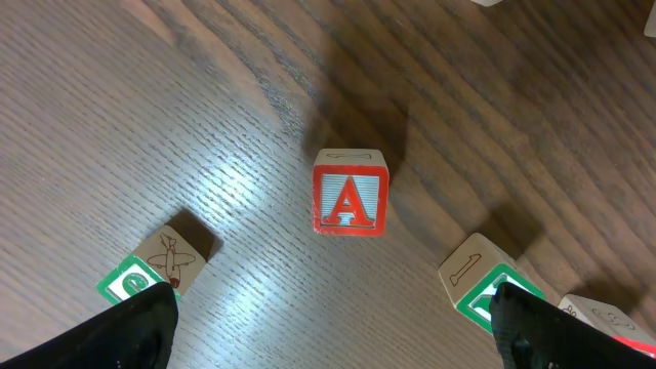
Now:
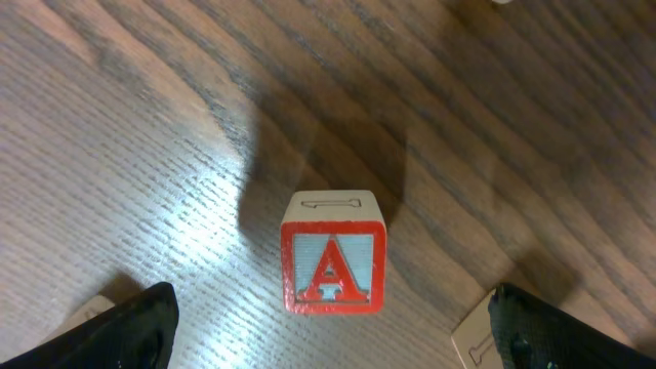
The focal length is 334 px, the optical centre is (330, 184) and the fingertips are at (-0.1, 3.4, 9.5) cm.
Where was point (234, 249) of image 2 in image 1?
[271, 192]
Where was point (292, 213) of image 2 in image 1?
[321, 160]
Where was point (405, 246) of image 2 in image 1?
[404, 195]
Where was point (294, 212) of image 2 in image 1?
[322, 159]
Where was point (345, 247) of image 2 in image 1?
[358, 185]
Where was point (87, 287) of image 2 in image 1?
[158, 218]
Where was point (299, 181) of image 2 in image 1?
[325, 140]
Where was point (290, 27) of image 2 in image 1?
[323, 21]
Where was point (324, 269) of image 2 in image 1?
[342, 201]
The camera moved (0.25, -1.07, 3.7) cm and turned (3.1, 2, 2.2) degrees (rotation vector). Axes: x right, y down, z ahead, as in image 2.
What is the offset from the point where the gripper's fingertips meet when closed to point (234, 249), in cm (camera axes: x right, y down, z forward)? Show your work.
Match in image 1: (271, 192)
Lens distortion: small
Without the rotation = (271, 192) rotated by (-3.1, -2, -2.2) degrees = (259, 213)
Disparity in y = 213 - 249 = -36 px
Pixels from centre = 213 - 184 = 29 px
Depth = (focal length * move down - pixels from centre * move ahead) / disparity = (334 * (-1.07) - 29 * 3.7) / (-36) = (-357.38 - 107.3) / (-36) = -464.68 / (-36) = 12.9 cm
Right of the camera = (x - centre x) * depth / focal length = (234 - 330) * 12.9 / 334 = -3.7 cm
Down from the camera = (y - centre y) * depth / focal length = (249 - 184) * 12.9 / 334 = 2.5 cm
From the fingertips = (right, down, depth) - fingertips = (-3.7, 2.5, 12.9) - (-0.1, 3.4, 9.5) = (-3.6, -0.9, 3.4) cm
If I closed now, would that point be between the fingertips? no
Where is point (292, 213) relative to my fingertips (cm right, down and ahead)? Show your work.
Match in image 1: (321, 160)
Lens distortion: small
Without the rotation = (321, 160) rotated by (-3.1, -2, -2.2) degrees = (309, 179)
Disparity in y = 179 - 213 = -34 px
Pixels from centre = 179 - 184 = -5 px
Depth = (focal length * move down - pixels from centre * move ahead) / disparity = (334 * (-1.07) - (-5) * 3.7) / (-34) = (-357.38 - (-18.5)) / (-34) = -338.88 / (-34) = 10.0 cm
Right of the camera = (x - centre x) * depth / focal length = (292 - 330) * 10.0 / 334 = -1.1 cm
Down from the camera = (y - centre y) * depth / focal length = (213 - 184) * 10.0 / 334 = 0.9 cm
From the fingertips = (right, down, depth) - fingertips = (-1.1, 0.9, 10.0) - (-0.1, 3.4, 9.5) = (-1.0, -2.5, 0.5) cm
If I closed now, would that point be between the fingertips? no
